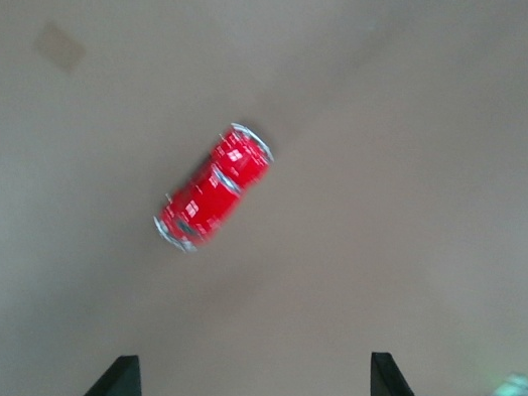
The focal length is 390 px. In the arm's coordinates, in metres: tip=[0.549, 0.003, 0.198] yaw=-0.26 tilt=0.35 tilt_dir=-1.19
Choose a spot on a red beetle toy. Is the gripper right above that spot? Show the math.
Red beetle toy: at (194, 212)
Where the gripper would land: (223, 214)
Offset right in the image ≈ -0.023 m
Offset up in the image ≈ 0.004 m
Image right, in the arm's axes = (cos(yaw), sin(yaw)) = (cos(-0.26), sin(-0.26)) = (0.966, -0.257)
Image up, in the arm's axes = (-sin(yaw), cos(yaw)) = (0.257, 0.966)
Move = offset right × image right + offset up × image up = -0.023 × (0.966, -0.257) + 0.004 × (0.257, 0.966) = (-0.021, 0.010) m
Goal = tip + move = (0.549, 0.003) + (-0.021, 0.010) = (0.528, 0.013) m
Length of the move = √((-0.021)² + 0.010²) = 0.023 m
Lined up (within 0.02 m)? 0.023 ≥ 0.02, so no
